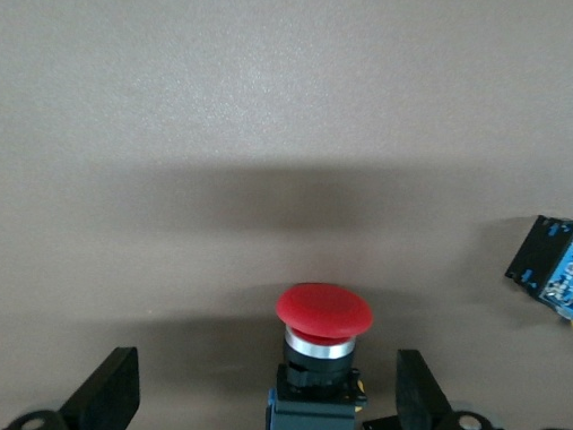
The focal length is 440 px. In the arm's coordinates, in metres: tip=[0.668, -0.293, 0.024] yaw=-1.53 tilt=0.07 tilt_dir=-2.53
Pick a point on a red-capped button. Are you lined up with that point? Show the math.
Red-capped button: pixel (321, 342)
Spot straight below the gripper: (270, 319)
Offset right in the image ≈ 0.020 m
Offset up in the image ≈ 0.002 m
Image right, in the arm's axes = (cos(yaw), sin(yaw)) = (cos(-1.53), sin(-1.53)) = (0.041, -0.999)
Image up, in the arm's axes = (-sin(yaw), cos(yaw)) = (0.999, 0.041)
Move = offset right * image right + offset up * image up = 0.020 * (0.041, -0.999) + 0.002 * (0.999, 0.041) = (0.003, -0.020) m
Goal = tip + move = (0.668, -0.293) + (0.003, -0.020) = (0.671, -0.313) m
Distance to move = sqrt(0.003^2 + (-0.020)^2) = 0.02022 m
Lined up (within 0.02 m)? 0.02022 >= 0.02, so no
